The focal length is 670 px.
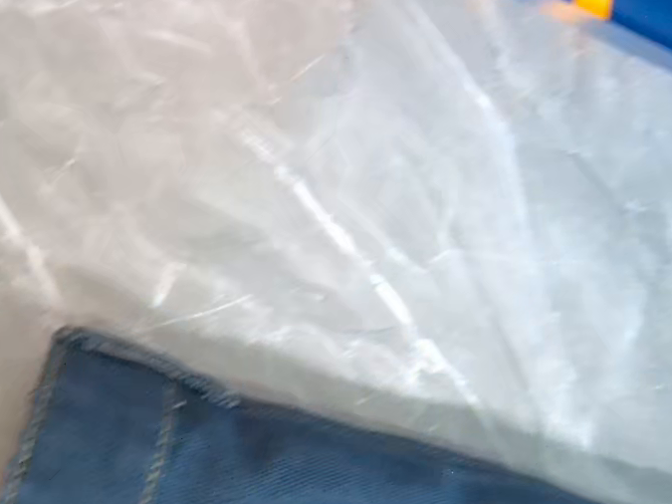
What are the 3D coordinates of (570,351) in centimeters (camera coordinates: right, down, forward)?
(11.3, 4.9, 35.5)

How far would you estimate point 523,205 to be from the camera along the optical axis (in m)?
0.37

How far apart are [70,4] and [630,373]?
1.032ft

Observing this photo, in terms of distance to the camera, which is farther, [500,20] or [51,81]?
[500,20]

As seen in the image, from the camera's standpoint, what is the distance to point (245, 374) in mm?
261

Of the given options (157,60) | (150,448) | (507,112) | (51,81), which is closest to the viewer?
(150,448)

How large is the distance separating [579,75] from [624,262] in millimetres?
103

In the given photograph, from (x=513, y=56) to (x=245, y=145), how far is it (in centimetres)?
17.5

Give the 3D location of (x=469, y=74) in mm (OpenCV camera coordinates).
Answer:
(63, -81, 380)

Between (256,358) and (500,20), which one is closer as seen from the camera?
(256,358)

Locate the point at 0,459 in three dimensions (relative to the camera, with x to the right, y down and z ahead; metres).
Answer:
(-0.114, 0.065, 0.205)

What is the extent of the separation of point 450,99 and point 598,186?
0.327ft

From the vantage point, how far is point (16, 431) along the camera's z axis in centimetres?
21.1

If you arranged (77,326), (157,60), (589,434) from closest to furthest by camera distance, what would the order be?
(77,326), (157,60), (589,434)

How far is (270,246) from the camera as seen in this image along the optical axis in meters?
0.29

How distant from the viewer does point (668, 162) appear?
0.44 m

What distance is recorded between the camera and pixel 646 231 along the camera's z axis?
41.2 cm

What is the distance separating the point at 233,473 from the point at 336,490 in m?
0.04

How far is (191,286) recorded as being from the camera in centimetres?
26.2

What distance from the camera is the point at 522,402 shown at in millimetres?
329

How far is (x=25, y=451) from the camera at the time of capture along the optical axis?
0.17 meters

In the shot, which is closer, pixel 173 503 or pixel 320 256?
pixel 173 503

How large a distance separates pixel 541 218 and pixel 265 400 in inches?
7.26
